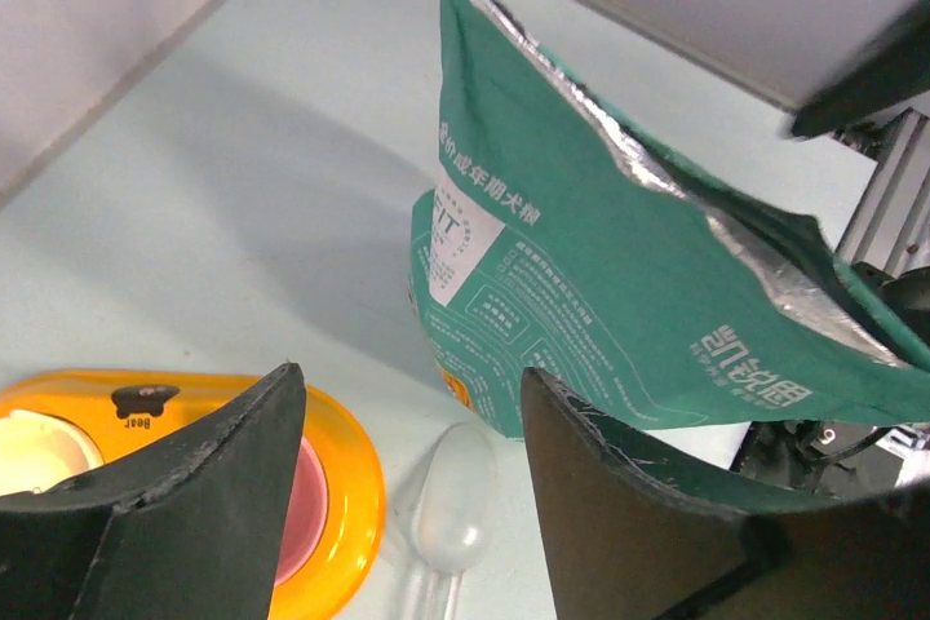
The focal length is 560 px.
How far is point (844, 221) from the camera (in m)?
0.57
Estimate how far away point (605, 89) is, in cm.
61.5
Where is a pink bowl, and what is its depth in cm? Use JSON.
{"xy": [308, 510], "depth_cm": 43.7}
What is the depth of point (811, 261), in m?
0.16
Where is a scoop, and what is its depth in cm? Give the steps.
Pixel: (451, 517)
Edges: (413, 516), (489, 525)
Apparent span = sqrt((489 - 413)^2 + (525 - 516)^2) = 77 px
Actual span: about 6.4 cm
Distance from the camera = focal length * actual span / apparent span = 560 * 6.4 / 77 = 46.5 cm
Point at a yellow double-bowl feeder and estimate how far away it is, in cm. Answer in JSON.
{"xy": [71, 419], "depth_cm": 44.1}
